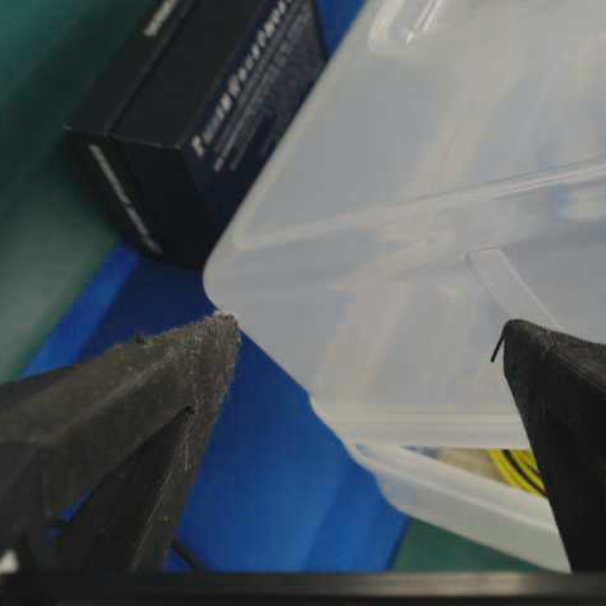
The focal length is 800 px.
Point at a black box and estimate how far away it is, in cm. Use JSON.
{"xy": [178, 126], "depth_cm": 31.1}
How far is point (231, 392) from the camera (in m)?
0.361
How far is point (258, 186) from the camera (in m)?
0.366
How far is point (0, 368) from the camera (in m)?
0.353
